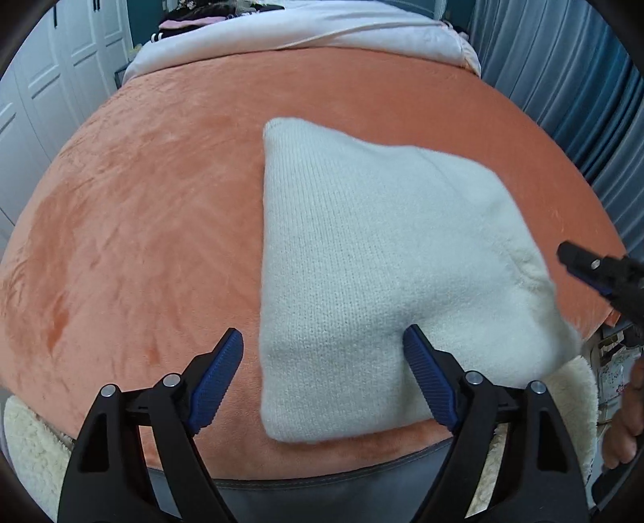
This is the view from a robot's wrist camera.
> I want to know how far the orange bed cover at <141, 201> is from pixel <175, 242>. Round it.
About 9 cm
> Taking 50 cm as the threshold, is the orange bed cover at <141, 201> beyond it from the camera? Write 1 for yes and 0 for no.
0
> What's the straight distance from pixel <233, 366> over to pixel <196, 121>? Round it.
About 40 cm
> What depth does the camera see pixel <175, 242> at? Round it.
About 21 cm
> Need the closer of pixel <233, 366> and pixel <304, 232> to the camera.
Pixel <233, 366>
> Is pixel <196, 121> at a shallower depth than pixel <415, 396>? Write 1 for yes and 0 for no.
0
